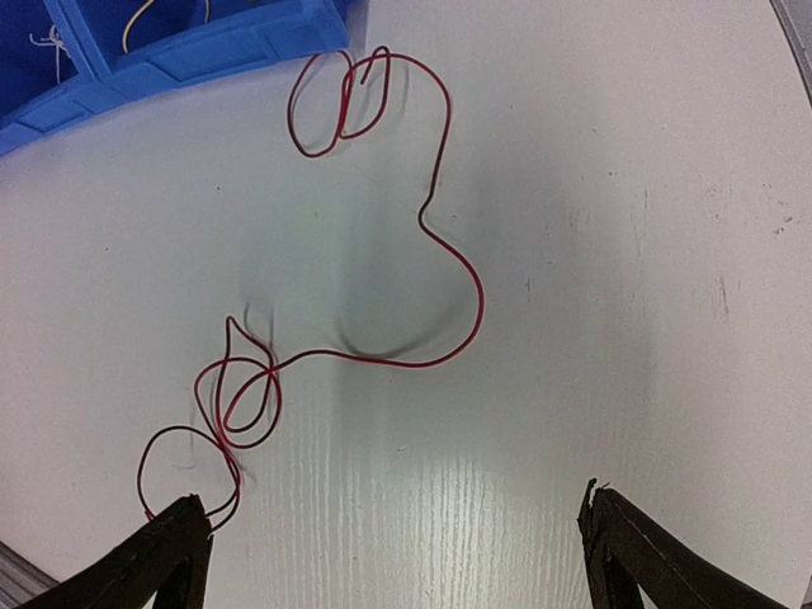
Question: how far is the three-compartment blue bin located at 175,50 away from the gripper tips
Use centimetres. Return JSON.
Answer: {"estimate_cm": 24.2}

